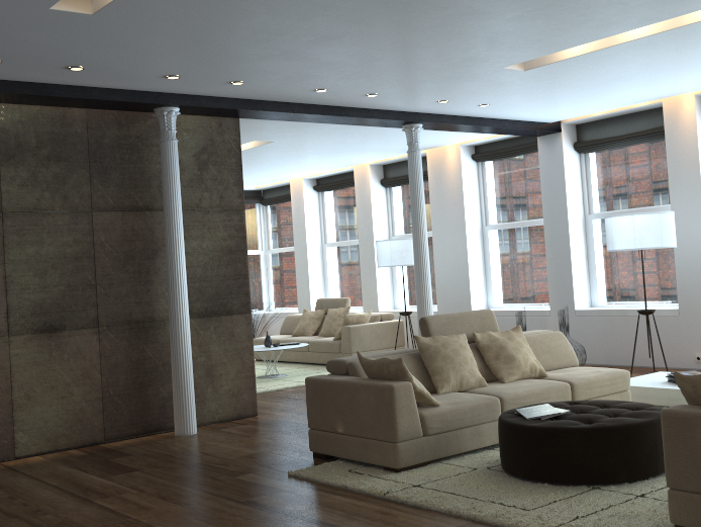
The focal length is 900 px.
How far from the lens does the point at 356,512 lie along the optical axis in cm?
502

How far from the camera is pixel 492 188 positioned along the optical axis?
12.6 meters

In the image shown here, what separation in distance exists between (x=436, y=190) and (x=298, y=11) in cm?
748

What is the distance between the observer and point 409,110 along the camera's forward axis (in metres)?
9.48

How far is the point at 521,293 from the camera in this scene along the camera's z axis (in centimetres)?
1219

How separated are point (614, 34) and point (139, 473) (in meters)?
4.78

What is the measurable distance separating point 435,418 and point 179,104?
12.2 feet

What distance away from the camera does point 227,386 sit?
8538 millimetres

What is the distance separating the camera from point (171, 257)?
26.1 ft

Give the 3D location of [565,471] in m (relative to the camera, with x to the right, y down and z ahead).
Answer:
(1.23, 1.19, 5.16)

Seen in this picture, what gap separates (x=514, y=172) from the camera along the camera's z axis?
1222 cm

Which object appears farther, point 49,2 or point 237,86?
point 237,86

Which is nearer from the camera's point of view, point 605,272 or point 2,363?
point 2,363

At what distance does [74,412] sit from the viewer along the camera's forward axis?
7634mm

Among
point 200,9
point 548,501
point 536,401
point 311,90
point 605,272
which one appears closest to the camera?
point 548,501

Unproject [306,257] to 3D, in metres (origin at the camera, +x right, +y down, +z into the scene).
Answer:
(-0.76, -0.11, 15.60)

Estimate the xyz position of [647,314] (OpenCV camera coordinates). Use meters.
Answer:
(3.06, 0.52, 9.18)

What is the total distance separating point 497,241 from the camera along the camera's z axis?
12492 millimetres

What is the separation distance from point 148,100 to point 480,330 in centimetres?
343

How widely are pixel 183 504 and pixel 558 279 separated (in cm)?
694

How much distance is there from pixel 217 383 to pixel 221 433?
0.69 meters

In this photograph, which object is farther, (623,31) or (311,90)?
(311,90)

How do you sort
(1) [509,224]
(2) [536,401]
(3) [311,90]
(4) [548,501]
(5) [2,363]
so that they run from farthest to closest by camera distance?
(1) [509,224] → (3) [311,90] → (5) [2,363] → (2) [536,401] → (4) [548,501]
